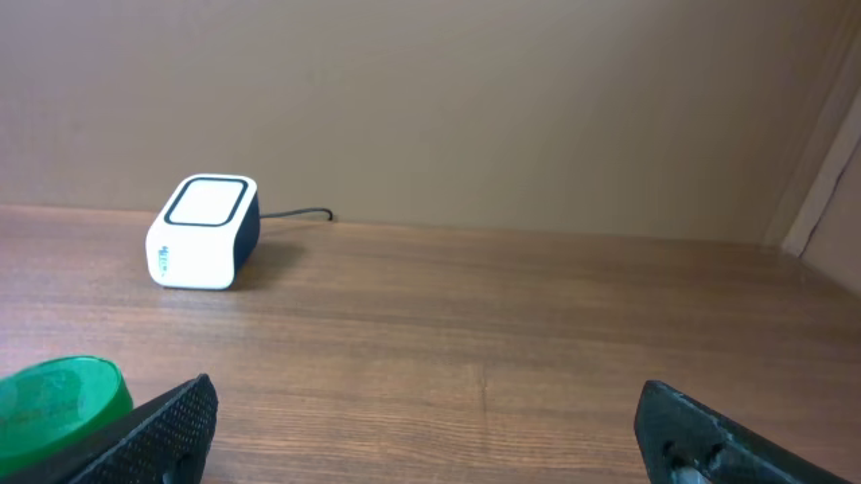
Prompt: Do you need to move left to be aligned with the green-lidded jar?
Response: Yes

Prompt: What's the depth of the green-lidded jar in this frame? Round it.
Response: 0.21 metres

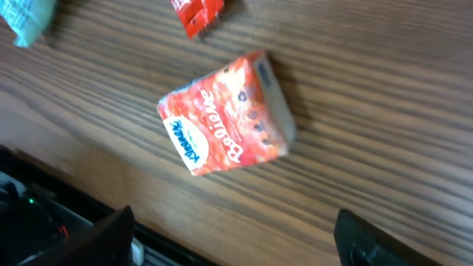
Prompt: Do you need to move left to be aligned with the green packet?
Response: Yes

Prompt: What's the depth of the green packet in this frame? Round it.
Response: 0.16 metres

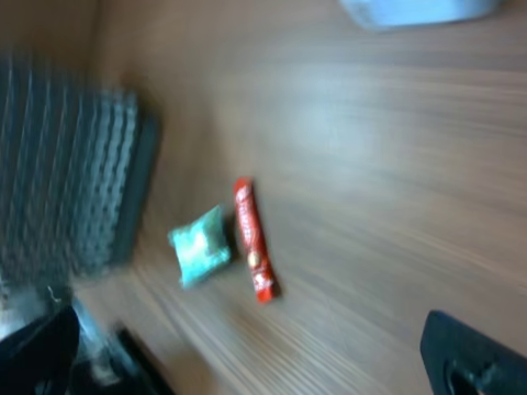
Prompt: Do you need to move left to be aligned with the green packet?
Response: Yes

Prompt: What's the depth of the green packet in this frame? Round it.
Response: 0.48 metres

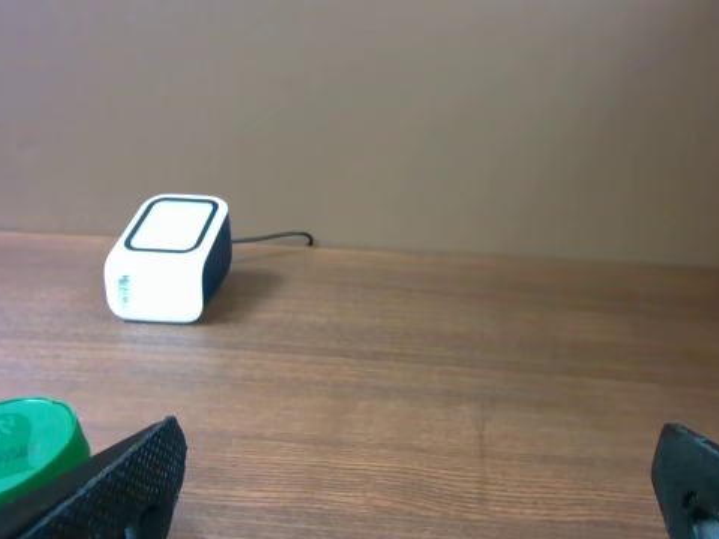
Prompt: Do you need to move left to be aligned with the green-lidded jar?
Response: Yes

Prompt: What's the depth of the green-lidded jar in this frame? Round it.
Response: 0.22 metres

